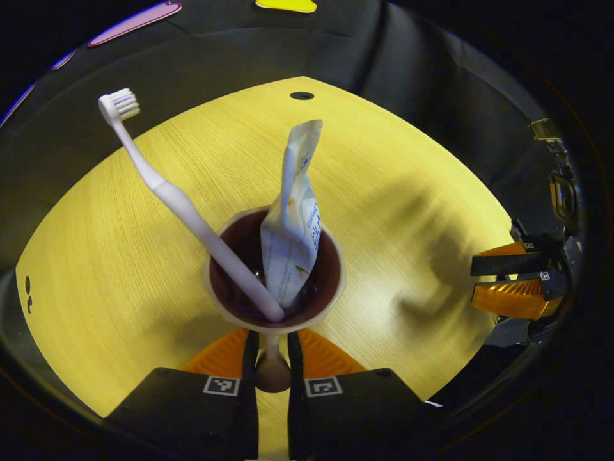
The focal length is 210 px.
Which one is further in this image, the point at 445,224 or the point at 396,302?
the point at 445,224

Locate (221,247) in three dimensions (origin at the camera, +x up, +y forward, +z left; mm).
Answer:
(-9, 94, 42)

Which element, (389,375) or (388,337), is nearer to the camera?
(389,375)

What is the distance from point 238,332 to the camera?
117 mm

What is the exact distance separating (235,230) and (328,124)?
1.115ft

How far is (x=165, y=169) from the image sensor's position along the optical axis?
27.3cm

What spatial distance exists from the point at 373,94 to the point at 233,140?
56.3 centimetres

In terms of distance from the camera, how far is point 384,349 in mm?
203

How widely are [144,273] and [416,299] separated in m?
0.367

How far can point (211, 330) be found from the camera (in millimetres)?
191

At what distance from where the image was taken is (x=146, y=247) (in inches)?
8.62

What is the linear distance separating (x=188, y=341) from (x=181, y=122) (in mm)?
461

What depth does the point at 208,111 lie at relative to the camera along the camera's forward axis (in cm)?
34.2

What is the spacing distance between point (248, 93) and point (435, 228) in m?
0.509

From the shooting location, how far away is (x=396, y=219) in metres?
0.281

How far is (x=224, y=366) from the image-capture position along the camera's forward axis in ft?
0.243

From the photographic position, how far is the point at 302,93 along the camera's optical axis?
1.304ft

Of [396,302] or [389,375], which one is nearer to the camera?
[389,375]

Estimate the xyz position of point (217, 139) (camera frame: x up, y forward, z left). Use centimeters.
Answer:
(18.9, 30.9, 15.4)

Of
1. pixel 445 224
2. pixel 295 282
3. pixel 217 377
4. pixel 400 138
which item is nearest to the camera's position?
pixel 217 377

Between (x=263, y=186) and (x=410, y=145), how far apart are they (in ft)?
1.058

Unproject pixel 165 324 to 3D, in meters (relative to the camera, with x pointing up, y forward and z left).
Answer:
(-0.134, 0.183, 0.171)

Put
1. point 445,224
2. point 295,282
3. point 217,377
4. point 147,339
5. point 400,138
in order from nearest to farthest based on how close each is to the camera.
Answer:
point 217,377
point 295,282
point 147,339
point 445,224
point 400,138
